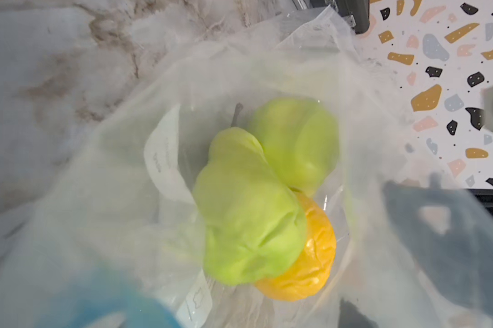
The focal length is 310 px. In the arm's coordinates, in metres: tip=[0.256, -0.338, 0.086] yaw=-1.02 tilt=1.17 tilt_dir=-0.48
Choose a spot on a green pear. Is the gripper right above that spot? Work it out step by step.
Green pear: at (252, 212)
Where the gripper would land: (90, 279)
Error right in the image ≈ 0.048 m
Error up in the image ≈ 0.021 m
Image right, in the arm's axes = (cos(yaw), sin(yaw)) = (cos(-1.02), sin(-1.02)) = (0.523, -0.852)
Image up, in the arm's axes = (-sin(yaw), cos(yaw)) = (0.852, 0.523)
Move = error right × image right + error up × image up = 0.048 × (0.523, -0.852) + 0.021 × (0.852, 0.523) = (0.043, -0.030) m
Goal = tip + move = (0.256, -0.338) + (0.043, -0.030) = (0.299, -0.368) m
Length of the move = √(0.043² + (-0.030)²) = 0.052 m
Lined up (within 0.02 m)? 0.052 ≥ 0.02, so no
